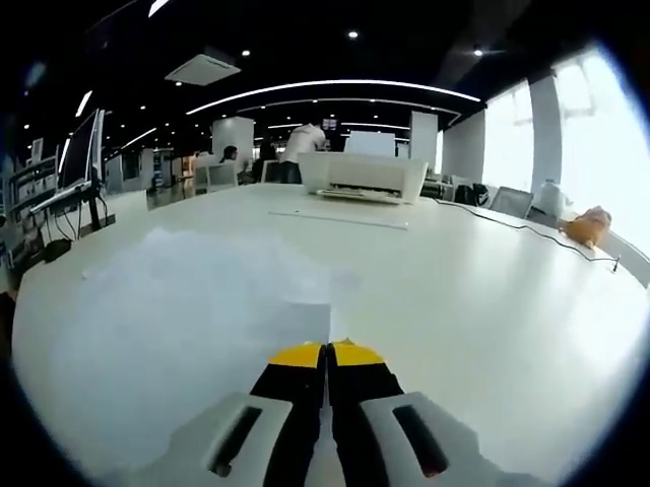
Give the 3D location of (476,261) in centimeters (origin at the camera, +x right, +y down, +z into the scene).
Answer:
(22.2, 2.1, 25.6)

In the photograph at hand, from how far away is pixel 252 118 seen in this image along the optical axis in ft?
17.36

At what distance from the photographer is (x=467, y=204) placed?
6.727 ft

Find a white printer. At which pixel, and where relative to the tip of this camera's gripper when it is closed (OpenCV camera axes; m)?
(361, 175), offset (0.107, -0.295, 0.550)

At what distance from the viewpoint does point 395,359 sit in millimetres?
115

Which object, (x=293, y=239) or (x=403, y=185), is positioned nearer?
(x=293, y=239)

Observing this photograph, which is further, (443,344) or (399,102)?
(399,102)

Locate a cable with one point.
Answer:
(528, 227)

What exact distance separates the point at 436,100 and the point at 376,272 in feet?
18.59

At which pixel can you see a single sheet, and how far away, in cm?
(309, 321), 15.0 cm

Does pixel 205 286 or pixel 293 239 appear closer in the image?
pixel 205 286

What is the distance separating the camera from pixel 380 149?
0.86 m

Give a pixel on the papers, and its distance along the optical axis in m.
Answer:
(183, 304), 0.148 m

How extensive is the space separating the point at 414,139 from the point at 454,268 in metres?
5.70

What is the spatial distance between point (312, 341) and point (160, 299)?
14.3 centimetres

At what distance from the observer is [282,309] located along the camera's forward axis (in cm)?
16.1

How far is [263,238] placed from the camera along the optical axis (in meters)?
0.30

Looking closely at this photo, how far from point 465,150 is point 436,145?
86.3 centimetres

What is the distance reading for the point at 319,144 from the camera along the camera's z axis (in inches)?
97.55

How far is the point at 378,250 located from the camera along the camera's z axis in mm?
282

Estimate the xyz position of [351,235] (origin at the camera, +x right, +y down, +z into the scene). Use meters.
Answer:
(0.041, -0.017, 0.334)
